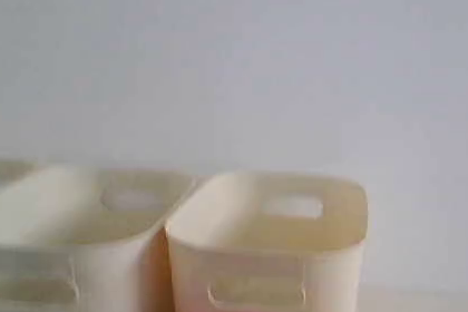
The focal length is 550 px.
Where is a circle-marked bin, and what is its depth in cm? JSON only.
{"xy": [256, 279], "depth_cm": 43.3}
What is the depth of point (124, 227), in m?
0.68
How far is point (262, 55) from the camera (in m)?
0.61
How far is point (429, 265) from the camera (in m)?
0.69
